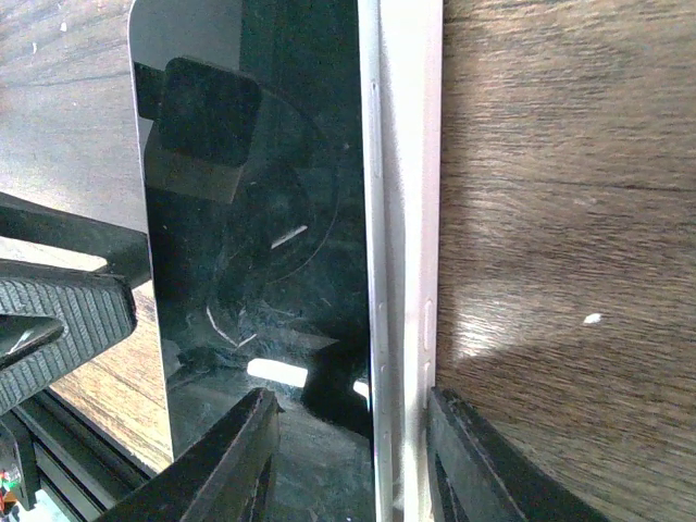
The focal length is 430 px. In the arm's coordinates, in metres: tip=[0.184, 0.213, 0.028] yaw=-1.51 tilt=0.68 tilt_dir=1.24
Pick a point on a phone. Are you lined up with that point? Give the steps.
Phone: at (257, 91)
Where the gripper would land if lowered straight down: (354, 413)
Gap right in the picture ≈ -0.024 m
Gap up in the picture ≈ 0.071 m
Picture right, in the arm's axes = (cos(yaw), sin(yaw)) = (cos(-1.51), sin(-1.51)) = (0.061, -0.998)
Picture up, in the arm's axes = (-sin(yaw), cos(yaw)) = (0.998, 0.061)
Move = gap right * picture right + gap up * picture up = -0.024 * (0.061, -0.998) + 0.071 * (0.998, 0.061) = (0.069, 0.028) m
Goal = tip + move = (0.184, 0.213) + (0.069, 0.028) = (0.253, 0.241) m
Distance to move = sqrt(0.069^2 + 0.028^2) = 0.074 m
Lined up (within 0.02 m)? 0.074 >= 0.02, so no
